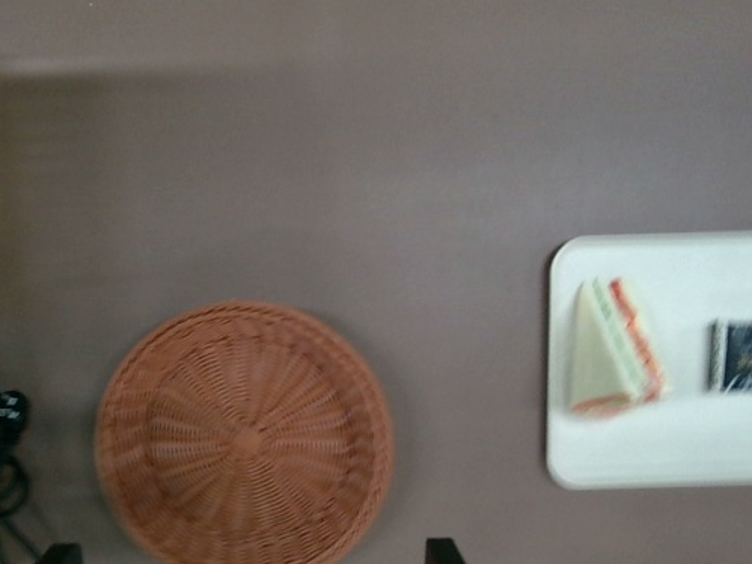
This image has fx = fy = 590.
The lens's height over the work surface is sixty-two centimetres.
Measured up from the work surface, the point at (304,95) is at zero centimetres.
